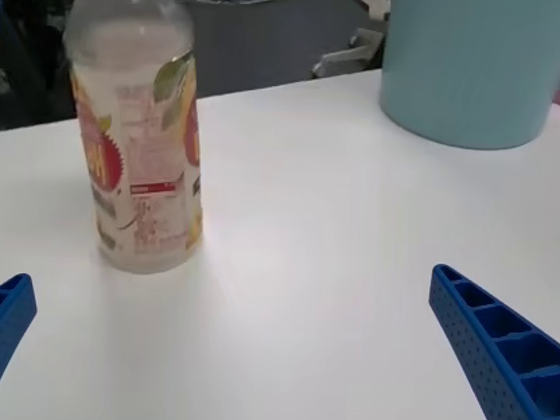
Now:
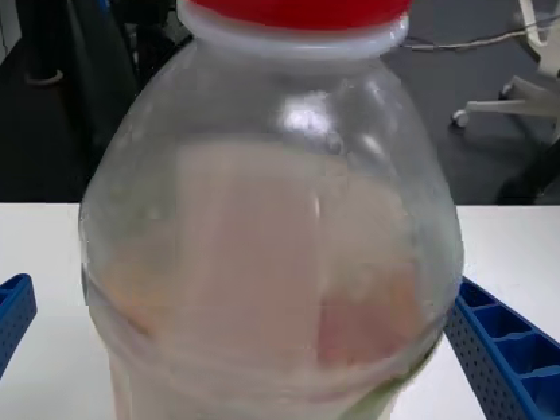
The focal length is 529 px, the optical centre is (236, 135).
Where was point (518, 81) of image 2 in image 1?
[362, 31]
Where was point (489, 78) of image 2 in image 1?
[338, 33]
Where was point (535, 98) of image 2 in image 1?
[374, 43]
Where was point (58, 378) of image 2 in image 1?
[42, 202]
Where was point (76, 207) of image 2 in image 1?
[21, 130]
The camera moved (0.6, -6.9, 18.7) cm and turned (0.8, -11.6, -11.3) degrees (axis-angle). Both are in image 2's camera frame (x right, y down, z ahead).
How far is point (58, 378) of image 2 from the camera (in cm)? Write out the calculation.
In image 1: (42, 202)
Lens distortion: small
Without the rotation = (42, 202) rotated by (-0.8, 11.6, 11.3) degrees = (146, 179)
Disparity in y = 179 - 378 = -199 px
Pixels from centre = 179 - 135 = 44 px
Depth = (focal length · move down - pixels from centre · move ahead) / disparity = (529 · (-6.9) - 44 · 18.7) / (-199) = (-3650.1 - 822.8) / (-199) = -4472.9 / (-199) = 22.5 cm
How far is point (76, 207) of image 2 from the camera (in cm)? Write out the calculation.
In image 1: (21, 130)
Lens distortion: small
Without the rotation = (21, 130) rotated by (-0.8, 11.6, 11.3) degrees = (141, 108)
Disparity in y = 108 - 207 = -99 px
Pixels from centre = 108 - 135 = -27 px
Depth = (focal length · move down - pixels from centre · move ahead) / disparity = (529 · (-6.9) - (-27) · 18.7) / (-99) = (-3650.1 - (-504.9)) / (-99) = -3145.2 / (-99) = 31.8 cm
